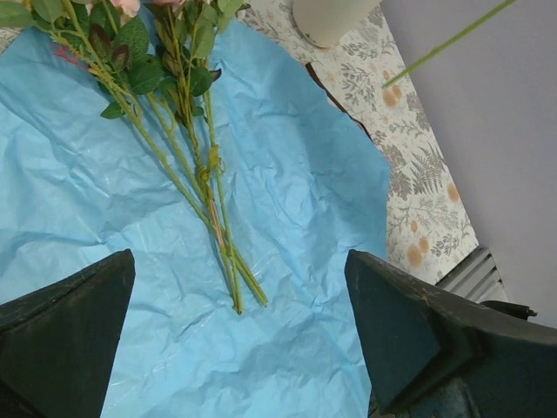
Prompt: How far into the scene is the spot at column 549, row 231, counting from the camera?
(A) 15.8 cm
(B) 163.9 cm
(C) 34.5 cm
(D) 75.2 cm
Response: D

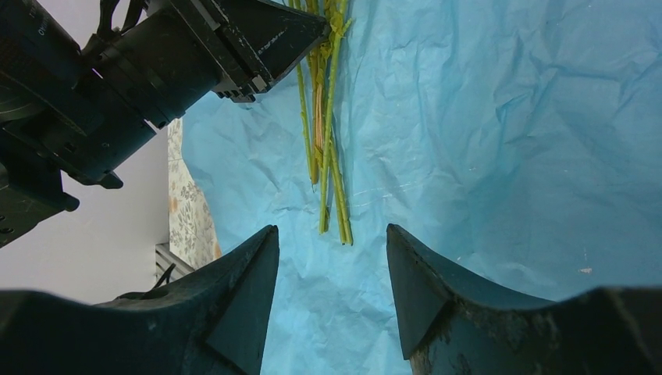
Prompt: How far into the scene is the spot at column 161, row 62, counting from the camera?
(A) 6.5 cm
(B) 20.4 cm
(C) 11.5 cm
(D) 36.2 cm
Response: B

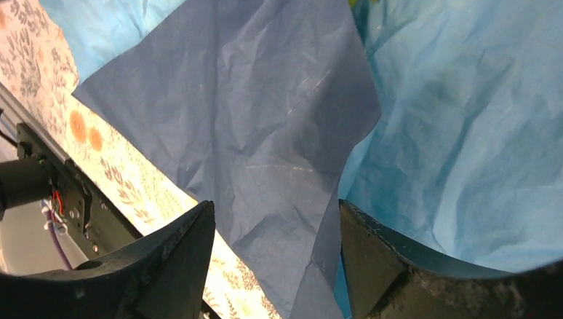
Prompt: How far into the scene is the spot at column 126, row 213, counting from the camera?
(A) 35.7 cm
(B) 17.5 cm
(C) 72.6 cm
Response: A

